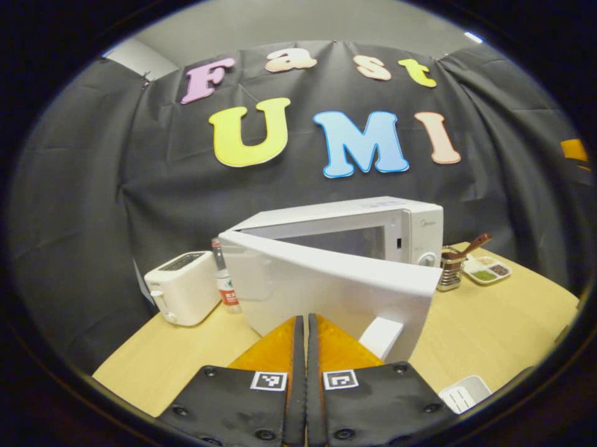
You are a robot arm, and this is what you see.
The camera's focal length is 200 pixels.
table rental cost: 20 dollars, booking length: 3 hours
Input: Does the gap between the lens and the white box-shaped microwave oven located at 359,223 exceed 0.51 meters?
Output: Nope
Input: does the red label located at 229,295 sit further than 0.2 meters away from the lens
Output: Yep
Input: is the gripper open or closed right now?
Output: it looks closed, with the two fingers nearly touching.
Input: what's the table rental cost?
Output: 20 dollars
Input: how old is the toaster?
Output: can't tell from the photo
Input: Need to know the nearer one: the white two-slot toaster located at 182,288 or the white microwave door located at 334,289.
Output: The white microwave door
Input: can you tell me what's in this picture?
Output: a gripper in front of a wooden table with kitchen stuff on it, and colorful letters on a black backdrop behind.
